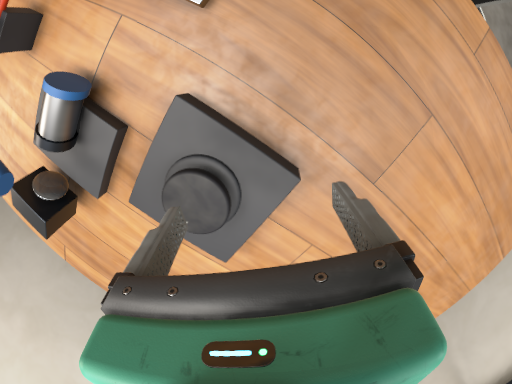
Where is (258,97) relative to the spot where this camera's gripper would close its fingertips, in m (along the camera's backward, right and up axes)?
(-0.104, 0.003, 0.128)

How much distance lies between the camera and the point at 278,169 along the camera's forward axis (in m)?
0.268

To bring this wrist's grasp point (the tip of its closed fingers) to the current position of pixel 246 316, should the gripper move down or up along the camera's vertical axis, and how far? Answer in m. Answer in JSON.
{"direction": "down", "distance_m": 0.026}

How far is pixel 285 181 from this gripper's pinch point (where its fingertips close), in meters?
0.118

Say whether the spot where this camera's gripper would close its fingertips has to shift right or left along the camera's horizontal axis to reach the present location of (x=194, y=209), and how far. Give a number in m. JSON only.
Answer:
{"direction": "left", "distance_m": 0.072}

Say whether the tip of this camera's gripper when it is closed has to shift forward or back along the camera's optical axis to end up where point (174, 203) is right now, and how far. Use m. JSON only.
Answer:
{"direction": "forward", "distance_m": 0.097}

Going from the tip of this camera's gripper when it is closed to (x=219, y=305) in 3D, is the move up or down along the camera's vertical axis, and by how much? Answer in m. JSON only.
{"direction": "down", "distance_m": 0.024}

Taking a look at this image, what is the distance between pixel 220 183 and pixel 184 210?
0.057 metres

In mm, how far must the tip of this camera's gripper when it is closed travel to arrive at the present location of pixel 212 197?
101

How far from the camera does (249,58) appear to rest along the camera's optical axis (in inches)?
9.72

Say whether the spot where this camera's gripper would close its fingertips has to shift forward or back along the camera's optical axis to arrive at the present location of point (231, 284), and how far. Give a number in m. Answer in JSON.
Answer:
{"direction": "back", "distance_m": 0.093}

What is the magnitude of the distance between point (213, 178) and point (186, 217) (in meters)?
0.063

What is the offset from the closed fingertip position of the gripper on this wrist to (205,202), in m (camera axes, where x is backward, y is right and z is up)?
(-0.092, -0.058, -0.001)

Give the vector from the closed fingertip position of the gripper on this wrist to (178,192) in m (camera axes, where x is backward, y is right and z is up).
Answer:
(-0.089, -0.089, 0.010)

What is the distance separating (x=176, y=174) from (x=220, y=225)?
0.260ft

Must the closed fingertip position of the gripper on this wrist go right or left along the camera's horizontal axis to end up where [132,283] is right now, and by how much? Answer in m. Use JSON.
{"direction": "left", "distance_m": 0.049}

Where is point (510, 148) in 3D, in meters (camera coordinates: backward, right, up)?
(-0.239, 0.490, 0.084)

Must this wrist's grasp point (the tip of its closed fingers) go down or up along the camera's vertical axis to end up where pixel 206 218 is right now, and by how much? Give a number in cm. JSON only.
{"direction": "down", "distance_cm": 2.1}

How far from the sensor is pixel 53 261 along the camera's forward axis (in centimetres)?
142.0

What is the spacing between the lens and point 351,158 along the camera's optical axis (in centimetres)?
29.3
